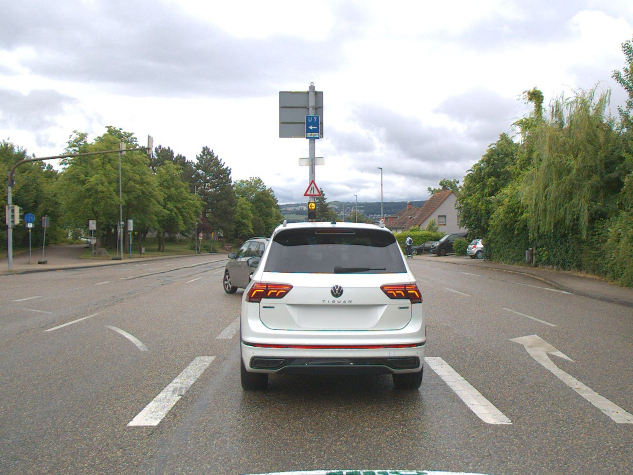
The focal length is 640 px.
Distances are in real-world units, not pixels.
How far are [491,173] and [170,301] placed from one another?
96.6ft

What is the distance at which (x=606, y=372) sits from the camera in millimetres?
7277

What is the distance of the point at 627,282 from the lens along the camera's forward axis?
1992 cm

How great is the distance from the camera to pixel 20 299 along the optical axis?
694 inches

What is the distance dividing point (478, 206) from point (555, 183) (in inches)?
588

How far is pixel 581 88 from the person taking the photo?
2677 centimetres

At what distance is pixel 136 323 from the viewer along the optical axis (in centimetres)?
1189

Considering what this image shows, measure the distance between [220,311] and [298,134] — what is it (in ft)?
54.1

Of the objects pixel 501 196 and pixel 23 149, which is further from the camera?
pixel 23 149

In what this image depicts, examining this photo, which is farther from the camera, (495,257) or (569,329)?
(495,257)

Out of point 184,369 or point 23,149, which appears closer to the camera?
point 184,369

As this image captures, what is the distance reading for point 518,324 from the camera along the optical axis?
11.3 meters

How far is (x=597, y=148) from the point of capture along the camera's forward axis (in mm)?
24543

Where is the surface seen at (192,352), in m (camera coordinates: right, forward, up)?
(-1.66, 8.62, -1.46)

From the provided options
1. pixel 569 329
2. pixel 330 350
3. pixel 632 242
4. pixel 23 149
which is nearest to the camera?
pixel 330 350

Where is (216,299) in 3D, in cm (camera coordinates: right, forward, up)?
(-249, 1610, -147)

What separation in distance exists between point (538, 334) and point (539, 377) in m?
3.25

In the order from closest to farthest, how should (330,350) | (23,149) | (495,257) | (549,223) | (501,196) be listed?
(330,350)
(549,223)
(501,196)
(495,257)
(23,149)

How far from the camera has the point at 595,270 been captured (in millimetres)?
26017

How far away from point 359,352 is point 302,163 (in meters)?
23.9

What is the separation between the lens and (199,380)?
7.02 metres

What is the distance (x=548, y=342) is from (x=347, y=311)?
5.12 m

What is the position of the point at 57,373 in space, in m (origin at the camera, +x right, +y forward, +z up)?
(-2.94, 7.39, -1.47)
